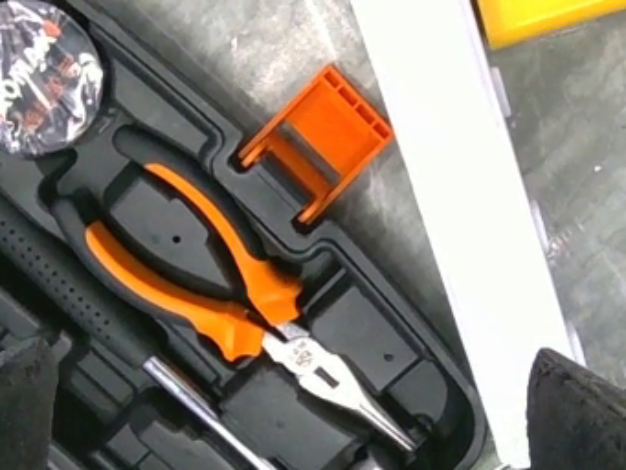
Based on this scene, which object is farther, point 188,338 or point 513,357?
point 188,338

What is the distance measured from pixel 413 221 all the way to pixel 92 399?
15.1 cm

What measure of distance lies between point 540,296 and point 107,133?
16.7cm

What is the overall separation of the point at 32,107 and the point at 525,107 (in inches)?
7.03

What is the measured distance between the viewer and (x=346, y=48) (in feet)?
0.970

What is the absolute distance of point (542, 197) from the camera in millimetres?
302

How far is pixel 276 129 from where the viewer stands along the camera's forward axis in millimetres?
292

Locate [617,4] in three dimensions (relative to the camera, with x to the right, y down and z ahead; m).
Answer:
(0.086, -0.065, 0.224)

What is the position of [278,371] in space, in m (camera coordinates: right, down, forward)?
(-0.013, 0.052, 0.302)

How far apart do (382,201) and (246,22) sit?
0.275ft

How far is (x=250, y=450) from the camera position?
313 millimetres

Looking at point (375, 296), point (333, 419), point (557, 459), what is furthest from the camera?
point (333, 419)

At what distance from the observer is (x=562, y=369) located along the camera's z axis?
126mm

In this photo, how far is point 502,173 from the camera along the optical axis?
22.1cm

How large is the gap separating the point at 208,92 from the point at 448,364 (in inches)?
5.35

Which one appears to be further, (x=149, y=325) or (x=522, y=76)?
(x=149, y=325)

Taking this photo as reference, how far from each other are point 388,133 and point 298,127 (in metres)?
0.033

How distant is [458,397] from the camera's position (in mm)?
306

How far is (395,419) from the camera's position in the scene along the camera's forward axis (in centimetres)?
31.1

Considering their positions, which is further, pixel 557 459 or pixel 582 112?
pixel 582 112

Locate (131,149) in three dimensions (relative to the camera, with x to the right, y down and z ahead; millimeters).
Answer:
(-65, -30, 284)

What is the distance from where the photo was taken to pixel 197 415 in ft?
1.025

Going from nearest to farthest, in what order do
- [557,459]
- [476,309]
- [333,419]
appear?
[557,459] → [476,309] → [333,419]
